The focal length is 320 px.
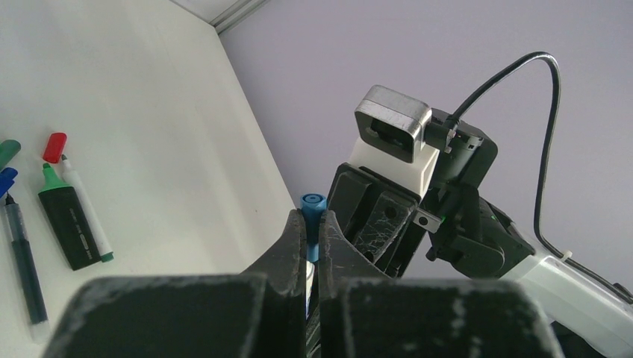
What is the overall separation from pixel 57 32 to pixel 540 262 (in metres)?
0.565

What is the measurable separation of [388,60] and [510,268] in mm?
537

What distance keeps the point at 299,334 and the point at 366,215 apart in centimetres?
15.9

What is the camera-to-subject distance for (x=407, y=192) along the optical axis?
0.214m

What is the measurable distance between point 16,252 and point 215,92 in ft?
1.472

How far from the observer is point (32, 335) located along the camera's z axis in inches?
9.19

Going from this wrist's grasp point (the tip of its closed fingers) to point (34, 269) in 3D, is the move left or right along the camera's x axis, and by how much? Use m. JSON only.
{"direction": "left", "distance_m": 0.218}

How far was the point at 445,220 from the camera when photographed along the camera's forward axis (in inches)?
11.35

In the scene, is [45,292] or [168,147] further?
[168,147]

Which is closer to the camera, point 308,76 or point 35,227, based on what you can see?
point 35,227

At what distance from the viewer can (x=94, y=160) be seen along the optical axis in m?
0.337

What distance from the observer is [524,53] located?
0.626 meters

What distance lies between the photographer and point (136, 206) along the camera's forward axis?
0.358 meters

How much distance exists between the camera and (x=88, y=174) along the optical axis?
0.324 meters

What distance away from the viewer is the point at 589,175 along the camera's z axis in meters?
0.612

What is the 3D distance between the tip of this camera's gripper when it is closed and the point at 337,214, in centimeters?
7.0

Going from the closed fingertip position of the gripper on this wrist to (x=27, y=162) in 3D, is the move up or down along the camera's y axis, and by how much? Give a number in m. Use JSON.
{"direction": "up", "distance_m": 0.034}

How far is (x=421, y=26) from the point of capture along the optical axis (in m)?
0.676

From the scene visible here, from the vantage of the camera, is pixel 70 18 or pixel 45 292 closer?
pixel 45 292

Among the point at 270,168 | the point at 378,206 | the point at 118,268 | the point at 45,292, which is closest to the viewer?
the point at 378,206

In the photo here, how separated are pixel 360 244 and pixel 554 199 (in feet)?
2.016

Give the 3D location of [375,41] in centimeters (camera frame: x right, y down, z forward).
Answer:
(12.6, -30.7, 70.7)

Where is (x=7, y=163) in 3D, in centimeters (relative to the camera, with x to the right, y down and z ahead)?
(-26.0, -1.4, 26.6)

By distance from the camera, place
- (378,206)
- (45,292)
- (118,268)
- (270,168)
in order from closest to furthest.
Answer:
(378,206), (45,292), (118,268), (270,168)

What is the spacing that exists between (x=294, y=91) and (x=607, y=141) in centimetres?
64.1

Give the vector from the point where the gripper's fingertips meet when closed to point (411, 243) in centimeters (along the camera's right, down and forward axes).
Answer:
(6.8, 2.8, 8.0)

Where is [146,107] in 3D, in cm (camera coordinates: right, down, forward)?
(-23.8, -10.2, 44.3)
